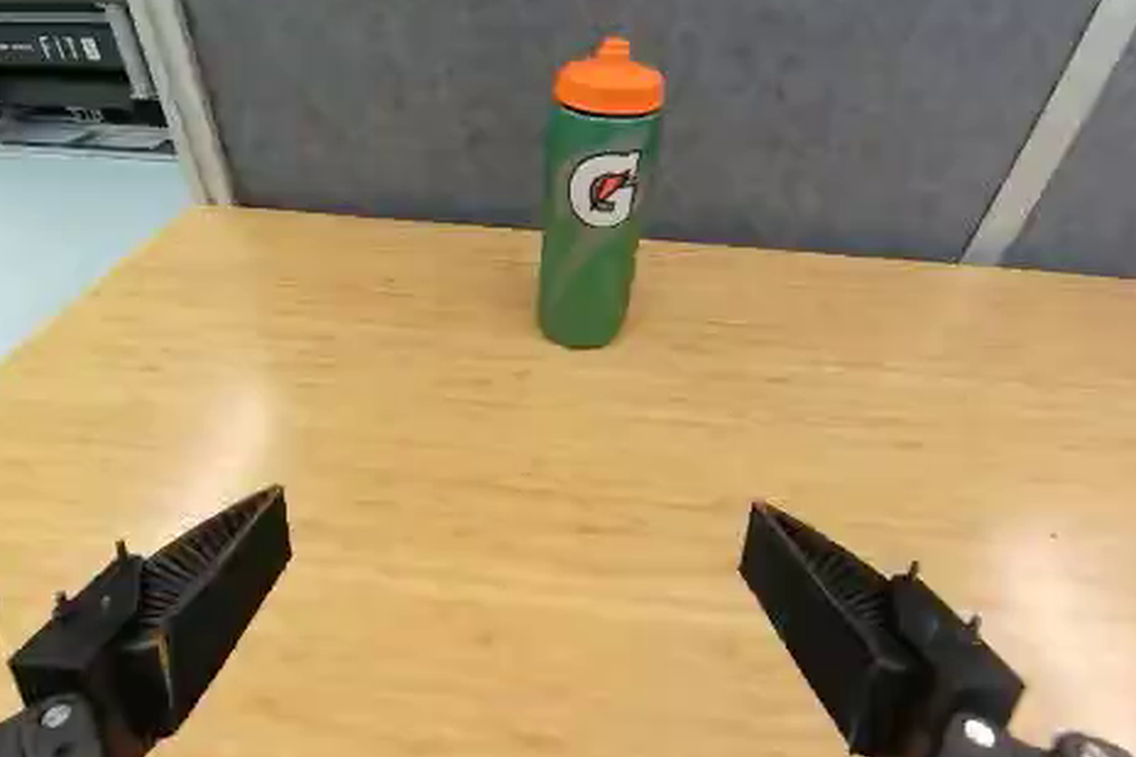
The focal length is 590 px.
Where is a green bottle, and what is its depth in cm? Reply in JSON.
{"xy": [603, 133], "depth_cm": 36.6}
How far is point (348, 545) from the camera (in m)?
0.335
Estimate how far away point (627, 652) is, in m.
0.291
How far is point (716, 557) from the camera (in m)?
0.333
